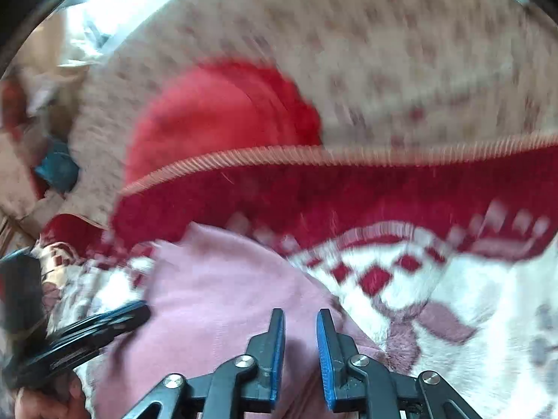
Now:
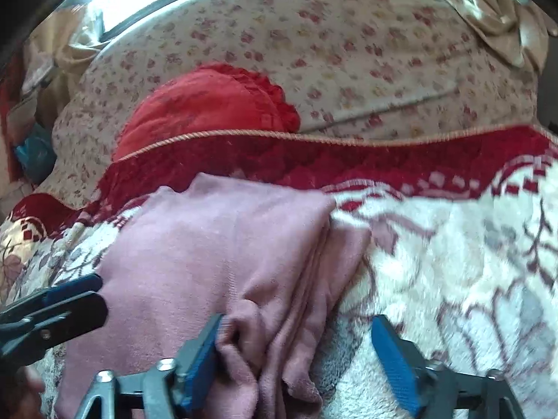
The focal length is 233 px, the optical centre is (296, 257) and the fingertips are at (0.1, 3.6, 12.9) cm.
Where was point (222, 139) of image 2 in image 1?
[220, 173]
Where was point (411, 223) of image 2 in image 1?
[446, 320]
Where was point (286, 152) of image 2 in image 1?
[300, 180]
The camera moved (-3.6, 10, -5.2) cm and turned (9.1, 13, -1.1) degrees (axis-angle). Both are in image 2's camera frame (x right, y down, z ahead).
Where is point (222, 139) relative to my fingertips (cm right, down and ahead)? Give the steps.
Match in image 1: (220, 173)
Lens distortion: too large to triangulate
Depth ≈ 27.6 cm
Right of the camera ≈ -10.1 cm
Down from the camera ≈ -16.1 cm
Offset = (right, down, depth) - fingertips = (-10.1, -16.1, 27.6) - (0.1, 3.6, 12.9) = (-10.2, -19.7, 14.7) cm
If I closed now, would that point be between the fingertips? no
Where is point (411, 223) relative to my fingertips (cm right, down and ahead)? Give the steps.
Match in image 1: (446, 320)
Lens distortion: too large to triangulate
Depth ≈ 20.1 cm
Right of the camera ≈ 11.0 cm
Down from the camera ≈ -3.2 cm
Offset = (right, down, depth) - fingertips = (11.0, -3.2, 20.1) - (0.1, 3.6, 12.9) = (10.9, -6.8, 7.2) cm
If I closed now, would that point be between the fingertips? no
